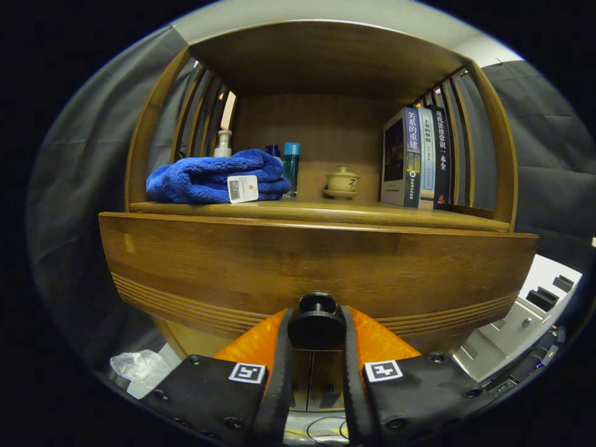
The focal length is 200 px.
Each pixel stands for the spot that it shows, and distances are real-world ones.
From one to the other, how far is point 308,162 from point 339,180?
0.144 meters

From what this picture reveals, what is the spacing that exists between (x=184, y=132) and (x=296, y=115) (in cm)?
34.5

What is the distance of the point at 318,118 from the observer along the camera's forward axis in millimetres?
533

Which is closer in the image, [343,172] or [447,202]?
[447,202]

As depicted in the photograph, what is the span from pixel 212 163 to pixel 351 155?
446mm

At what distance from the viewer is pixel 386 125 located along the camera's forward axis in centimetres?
45.5

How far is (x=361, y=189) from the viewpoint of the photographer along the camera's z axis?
1.821 ft

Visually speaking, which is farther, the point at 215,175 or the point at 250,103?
the point at 250,103

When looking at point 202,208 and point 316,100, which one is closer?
point 202,208

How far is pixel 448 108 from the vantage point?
290 mm

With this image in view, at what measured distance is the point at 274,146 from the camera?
0.468 meters

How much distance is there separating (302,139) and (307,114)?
0.324 ft

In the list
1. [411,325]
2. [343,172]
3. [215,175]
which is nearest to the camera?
[411,325]

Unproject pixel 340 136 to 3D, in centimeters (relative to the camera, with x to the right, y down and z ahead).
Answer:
(11.8, -29.3, 53.7)

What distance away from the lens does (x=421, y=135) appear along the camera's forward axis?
324mm

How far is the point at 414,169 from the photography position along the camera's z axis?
344 mm

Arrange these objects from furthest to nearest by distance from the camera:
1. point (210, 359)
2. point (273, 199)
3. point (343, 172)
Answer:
1. point (343, 172)
2. point (273, 199)
3. point (210, 359)

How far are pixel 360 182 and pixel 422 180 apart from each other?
0.222 meters

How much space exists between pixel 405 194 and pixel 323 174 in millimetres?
262

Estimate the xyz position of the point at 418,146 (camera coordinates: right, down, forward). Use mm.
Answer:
(239, -185, 331)

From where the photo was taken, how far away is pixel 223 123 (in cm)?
49.9

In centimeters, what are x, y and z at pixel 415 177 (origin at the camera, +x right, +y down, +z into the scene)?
(22.9, -10.9, 34.7)

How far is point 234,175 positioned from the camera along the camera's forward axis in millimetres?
233
